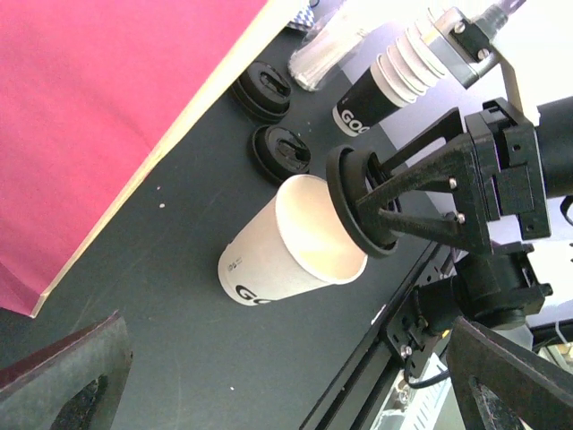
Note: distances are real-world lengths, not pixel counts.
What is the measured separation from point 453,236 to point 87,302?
0.785 ft

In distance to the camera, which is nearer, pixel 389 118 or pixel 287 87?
pixel 287 87

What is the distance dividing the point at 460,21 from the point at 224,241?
24.6 cm

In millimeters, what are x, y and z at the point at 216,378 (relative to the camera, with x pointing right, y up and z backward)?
(-56, -125, -270)

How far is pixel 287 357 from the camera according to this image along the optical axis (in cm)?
31.9

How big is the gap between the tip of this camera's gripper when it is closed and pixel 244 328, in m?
0.222

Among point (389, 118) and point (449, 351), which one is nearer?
point (449, 351)

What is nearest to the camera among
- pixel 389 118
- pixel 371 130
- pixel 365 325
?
pixel 365 325

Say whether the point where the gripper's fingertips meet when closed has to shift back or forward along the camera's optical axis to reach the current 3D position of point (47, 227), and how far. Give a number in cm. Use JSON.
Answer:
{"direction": "forward", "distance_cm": 3.9}

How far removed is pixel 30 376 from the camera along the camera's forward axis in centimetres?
6.2

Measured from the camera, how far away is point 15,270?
174mm

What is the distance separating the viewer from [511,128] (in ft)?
0.566

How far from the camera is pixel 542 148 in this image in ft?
0.622

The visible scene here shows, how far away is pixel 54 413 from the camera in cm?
6.7

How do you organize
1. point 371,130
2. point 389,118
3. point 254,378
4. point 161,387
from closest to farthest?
point 161,387 < point 254,378 < point 371,130 < point 389,118

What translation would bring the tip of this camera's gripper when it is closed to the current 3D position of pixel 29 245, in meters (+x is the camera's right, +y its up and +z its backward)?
(-0.112, 0.021, -0.055)

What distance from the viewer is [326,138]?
1.740 feet

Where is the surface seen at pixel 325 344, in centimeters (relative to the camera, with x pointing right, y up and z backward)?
(3.7, -12.8, -35.4)

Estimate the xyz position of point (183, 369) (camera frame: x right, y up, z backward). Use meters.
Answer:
(-0.077, -0.112, -0.258)

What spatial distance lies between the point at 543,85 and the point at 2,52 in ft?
2.283

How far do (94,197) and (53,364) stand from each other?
59 mm

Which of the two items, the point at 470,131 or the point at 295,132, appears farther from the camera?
the point at 295,132

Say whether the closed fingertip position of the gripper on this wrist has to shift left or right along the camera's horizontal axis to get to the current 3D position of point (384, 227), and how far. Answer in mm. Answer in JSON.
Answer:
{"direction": "right", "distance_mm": 61}

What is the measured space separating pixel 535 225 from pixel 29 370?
0.216 meters

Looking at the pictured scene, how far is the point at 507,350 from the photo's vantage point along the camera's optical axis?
0.240 ft

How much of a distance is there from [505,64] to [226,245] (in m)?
0.252

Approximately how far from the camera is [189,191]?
332mm
